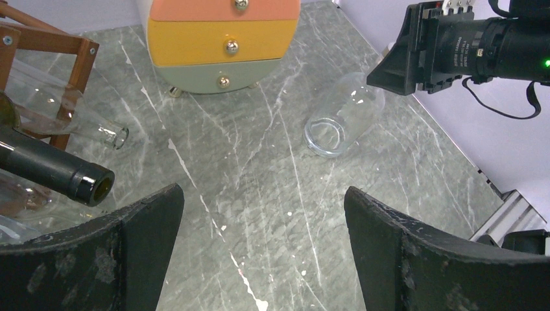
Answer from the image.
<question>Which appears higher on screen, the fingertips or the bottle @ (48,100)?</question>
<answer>The bottle @ (48,100).</answer>
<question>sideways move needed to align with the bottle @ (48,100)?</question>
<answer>22.7 centimeters to the left.</answer>
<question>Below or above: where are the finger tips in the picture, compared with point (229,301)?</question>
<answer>Above.</answer>
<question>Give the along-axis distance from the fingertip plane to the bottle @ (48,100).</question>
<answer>14.2 centimeters.</answer>
